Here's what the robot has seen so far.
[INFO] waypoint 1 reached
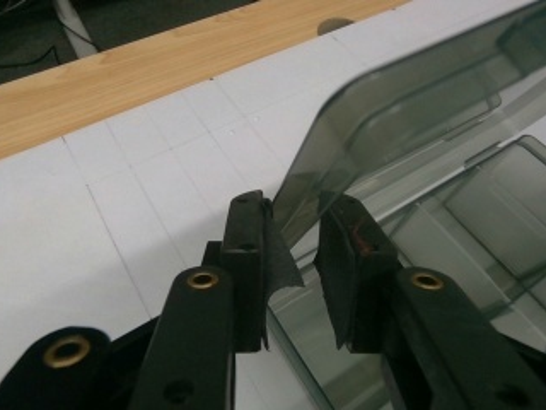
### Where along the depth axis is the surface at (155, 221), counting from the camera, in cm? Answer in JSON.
{"answer_cm": 22.9}

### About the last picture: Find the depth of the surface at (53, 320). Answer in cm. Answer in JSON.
{"answer_cm": 19.4}

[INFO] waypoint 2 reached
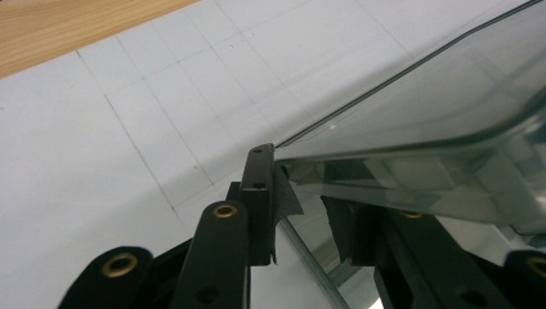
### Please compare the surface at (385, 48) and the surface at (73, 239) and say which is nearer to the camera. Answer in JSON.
{"answer": "surface at (73, 239)"}

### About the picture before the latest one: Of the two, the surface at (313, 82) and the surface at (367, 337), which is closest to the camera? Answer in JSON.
{"answer": "surface at (367, 337)"}

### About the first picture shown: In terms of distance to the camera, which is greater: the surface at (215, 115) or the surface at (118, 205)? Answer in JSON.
{"answer": "surface at (215, 115)"}

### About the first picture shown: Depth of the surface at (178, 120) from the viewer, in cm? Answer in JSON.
{"answer_cm": 27.3}

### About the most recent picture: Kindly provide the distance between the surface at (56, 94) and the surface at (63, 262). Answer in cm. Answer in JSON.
{"answer_cm": 12.1}

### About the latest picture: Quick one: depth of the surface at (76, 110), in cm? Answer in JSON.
{"answer_cm": 20.2}

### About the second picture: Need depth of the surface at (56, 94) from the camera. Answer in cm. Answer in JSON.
{"answer_cm": 20.5}

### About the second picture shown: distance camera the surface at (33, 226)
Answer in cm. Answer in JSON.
{"answer_cm": 17.1}

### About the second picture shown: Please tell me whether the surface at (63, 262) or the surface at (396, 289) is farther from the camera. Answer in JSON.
{"answer": "surface at (63, 262)"}

